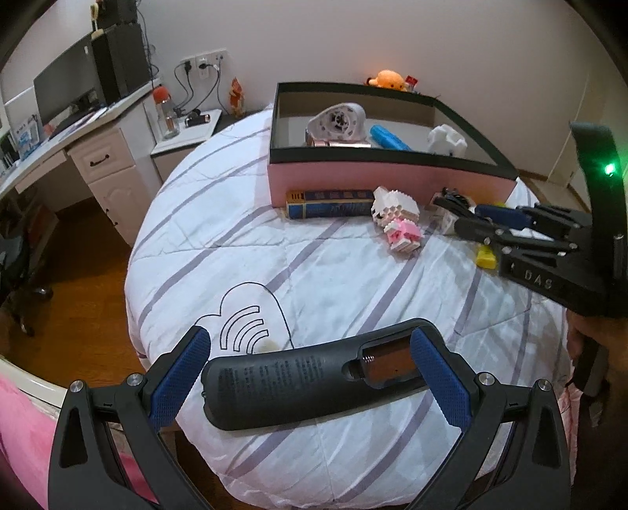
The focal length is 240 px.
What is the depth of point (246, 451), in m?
0.10
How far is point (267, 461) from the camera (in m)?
0.10
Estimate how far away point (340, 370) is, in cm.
12.1
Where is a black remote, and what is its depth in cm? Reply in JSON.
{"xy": [314, 383], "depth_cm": 11.7}
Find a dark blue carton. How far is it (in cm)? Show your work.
Pixel: (330, 203)
Endpoints: (329, 190), (329, 217)
Span in the image = 217 - 190 = 27 px
Actual span: about 2.3 cm
Distance = focal length * actual span / span in the image = 240 * 2.3 / 27 = 20.4 cm
